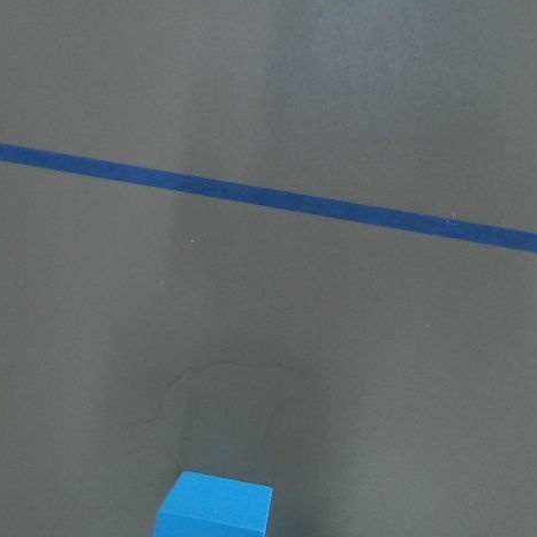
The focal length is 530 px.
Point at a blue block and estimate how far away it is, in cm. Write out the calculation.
Position in the image: (203, 505)
Opposite edges: (163, 504), (270, 504)
Size in the image = 270 - 163 = 107 px
Actual size ~ 5.4 cm
Depth = focal length * actual size / size in the image = 530 * 5.4 / 107 = 26.7 cm
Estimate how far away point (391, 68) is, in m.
0.291
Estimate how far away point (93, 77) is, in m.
0.304
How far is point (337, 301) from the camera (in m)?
0.290
